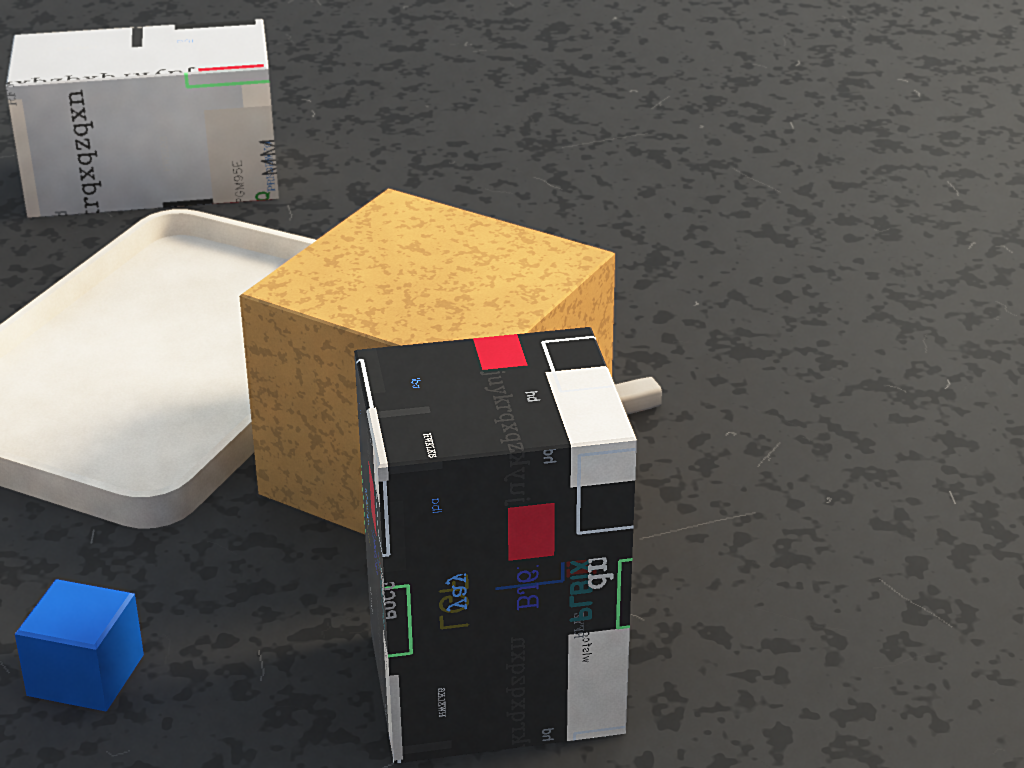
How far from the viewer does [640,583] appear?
69.9 centimetres

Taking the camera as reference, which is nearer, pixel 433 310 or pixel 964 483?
pixel 433 310

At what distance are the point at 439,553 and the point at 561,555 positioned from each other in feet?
0.125

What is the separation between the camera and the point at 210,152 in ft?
3.047

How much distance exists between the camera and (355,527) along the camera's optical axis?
28.47 inches

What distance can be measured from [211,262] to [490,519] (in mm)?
357

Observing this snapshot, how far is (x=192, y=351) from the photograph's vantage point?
82.6 cm

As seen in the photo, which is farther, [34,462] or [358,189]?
[358,189]

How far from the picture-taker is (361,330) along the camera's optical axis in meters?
0.673

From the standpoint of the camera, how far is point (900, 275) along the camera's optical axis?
0.883 m

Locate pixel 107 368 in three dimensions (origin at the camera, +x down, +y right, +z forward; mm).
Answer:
(-7, -172, 815)

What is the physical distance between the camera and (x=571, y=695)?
24.36 inches

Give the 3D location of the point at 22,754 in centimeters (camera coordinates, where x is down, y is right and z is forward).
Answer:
(12.1, -16.0, 62.7)

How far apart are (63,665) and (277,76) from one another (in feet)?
1.675

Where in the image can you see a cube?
(80,645)

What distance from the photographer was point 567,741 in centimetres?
63.1

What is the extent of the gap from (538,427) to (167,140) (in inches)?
16.23

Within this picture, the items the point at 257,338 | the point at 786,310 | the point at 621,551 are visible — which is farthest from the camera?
the point at 786,310
